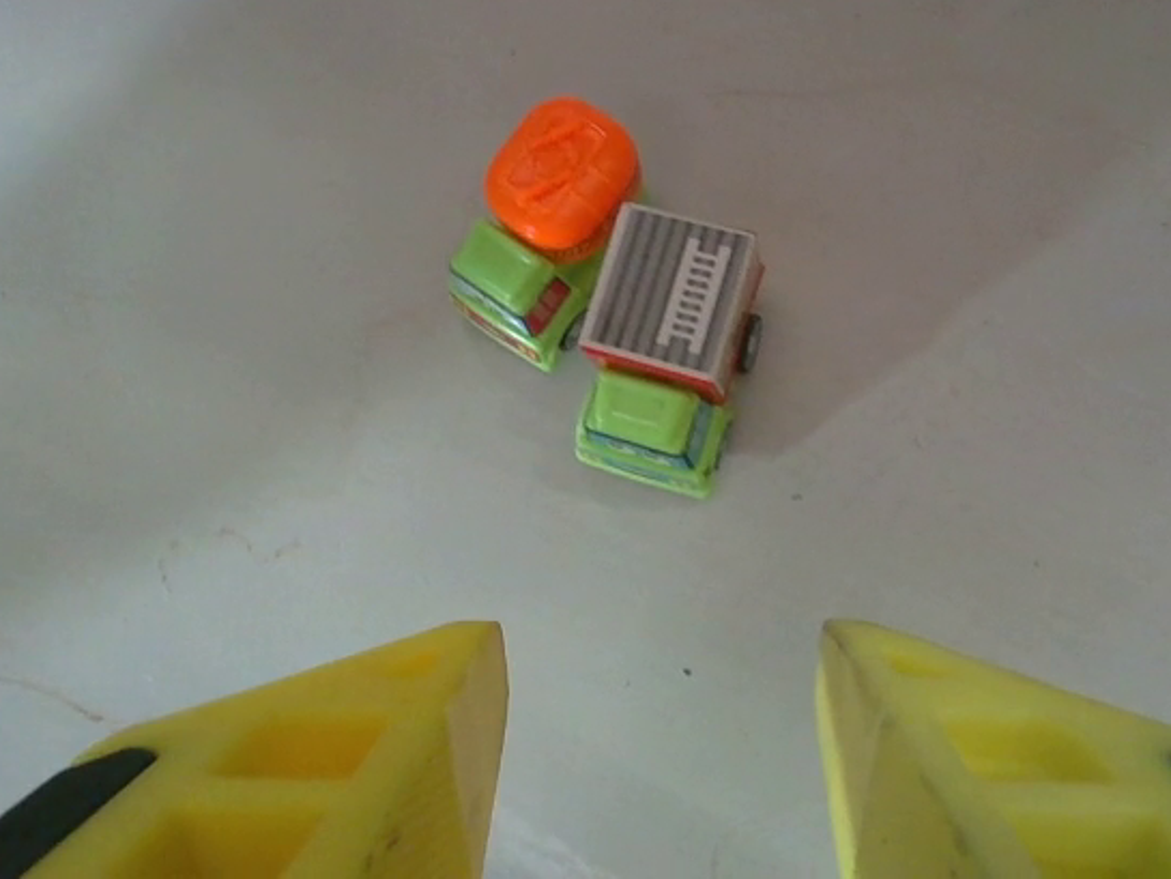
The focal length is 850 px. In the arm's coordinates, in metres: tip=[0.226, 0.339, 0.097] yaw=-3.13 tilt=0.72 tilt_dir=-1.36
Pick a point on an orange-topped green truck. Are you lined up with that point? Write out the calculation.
Orange-topped green truck: pixel (523, 271)
Spot straight below the gripper: (729, 618)
Error right in the picture: about -0.036 m
Error up in the picture: about 0.065 m
Picture right, in the arm's axes = (cos(yaw), sin(yaw)) = (cos(-3.13), sin(-3.13)) = (-1.000, -0.012)
Picture up, in the arm's axes = (-sin(yaw), cos(yaw)) = (0.012, -1.000)
Move = error right * picture right + error up * picture up = -0.036 * (-1.000, -0.012) + 0.065 * (0.012, -1.000) = (0.037, -0.065) m
Target = tip + move = (0.226, 0.339) + (0.037, -0.065) = (0.263, 0.274) m
Length of the move = sqrt(0.037^2 + (-0.065)^2) = 0.075 m
Lined up (within 0.02 m)? 0.075 >= 0.02, so no
